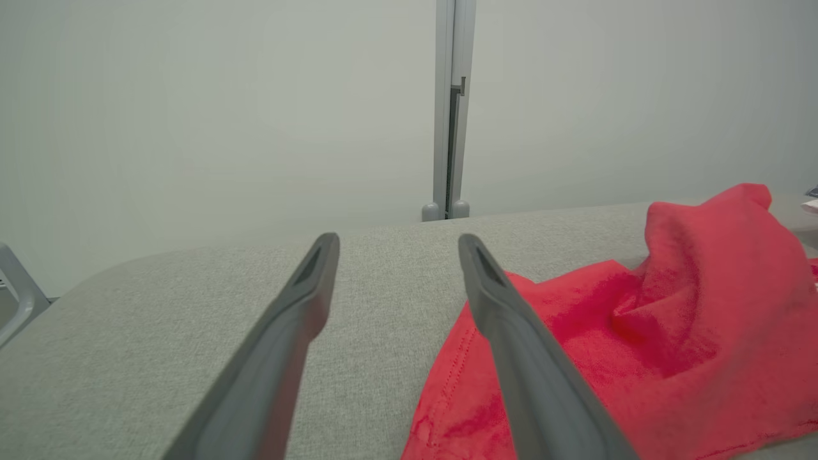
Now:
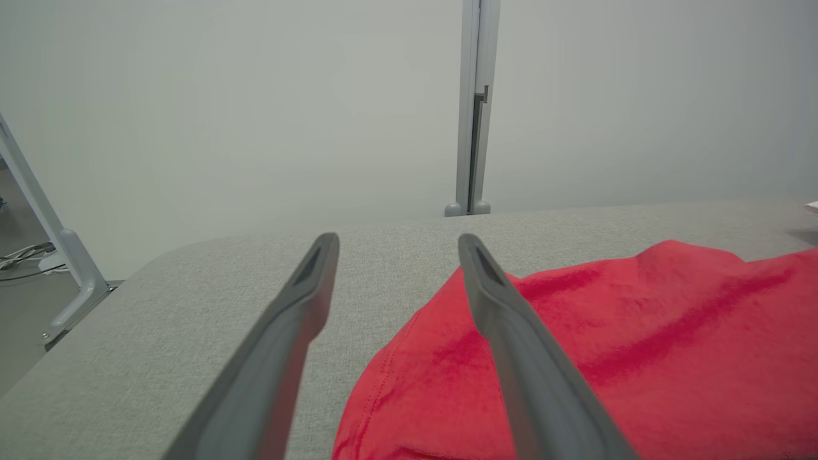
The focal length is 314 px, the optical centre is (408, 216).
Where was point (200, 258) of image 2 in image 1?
[133, 280]
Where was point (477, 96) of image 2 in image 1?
[453, 88]
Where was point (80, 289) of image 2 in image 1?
[18, 307]
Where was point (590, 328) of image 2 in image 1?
[598, 366]
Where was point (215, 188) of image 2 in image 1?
[164, 191]
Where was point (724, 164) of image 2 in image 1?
[701, 159]
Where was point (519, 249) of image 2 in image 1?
[505, 261]
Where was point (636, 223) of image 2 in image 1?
[628, 227]
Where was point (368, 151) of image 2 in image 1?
[336, 149]
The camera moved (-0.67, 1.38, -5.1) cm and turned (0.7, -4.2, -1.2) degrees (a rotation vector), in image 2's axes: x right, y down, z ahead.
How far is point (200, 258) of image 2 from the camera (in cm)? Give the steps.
In image 1: (133, 280)
Lens distortion: too large to triangulate
Depth ≈ 40.8 cm
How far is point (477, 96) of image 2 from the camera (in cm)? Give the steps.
In image 1: (453, 88)
Lens distortion: small
With the camera's turn undone = (453, 88) rotated by (-0.7, 4.2, 1.2) degrees = (479, 92)
Disparity in y = 92 − 96 = -4 px, too small to triangulate
Depth ≈ 66.2 cm
